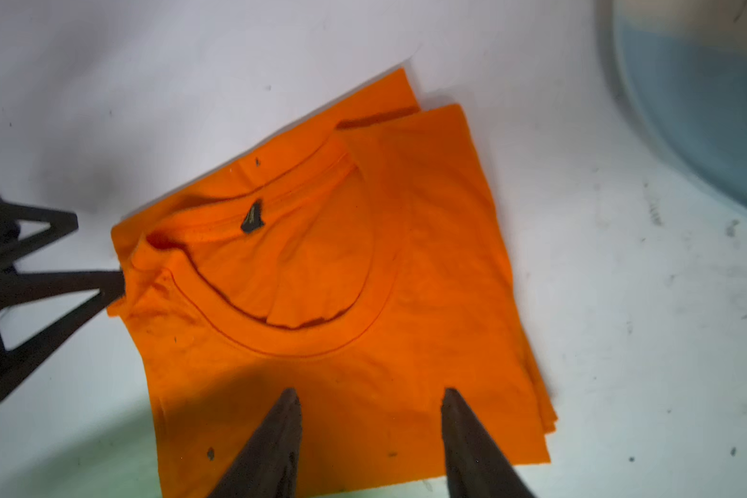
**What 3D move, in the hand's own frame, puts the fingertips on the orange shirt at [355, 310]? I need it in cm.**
0.8 left, 4.5 down, 9.1 forward

